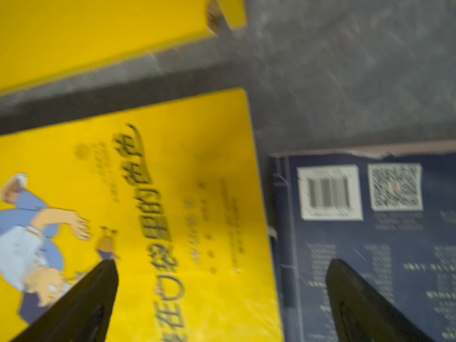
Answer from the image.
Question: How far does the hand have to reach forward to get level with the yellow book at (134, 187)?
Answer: Roughly 5.2 centimeters

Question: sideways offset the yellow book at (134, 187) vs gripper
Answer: 5.0 centimeters left

